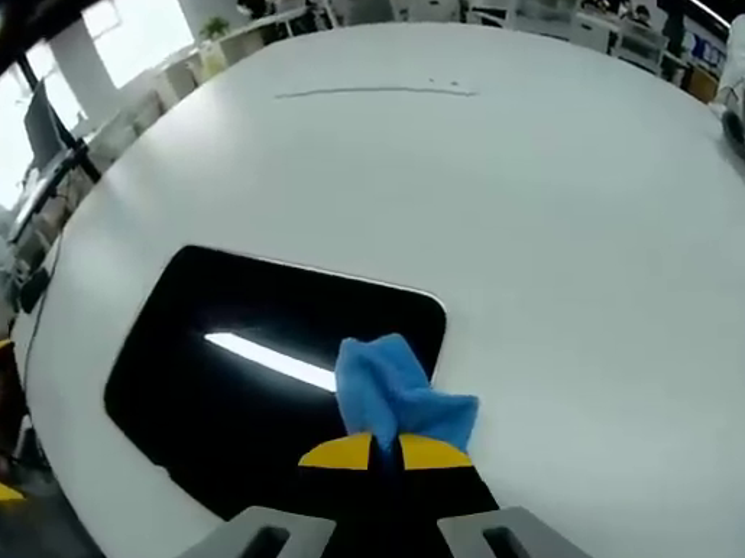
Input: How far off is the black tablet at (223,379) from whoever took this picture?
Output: 6.4 inches.
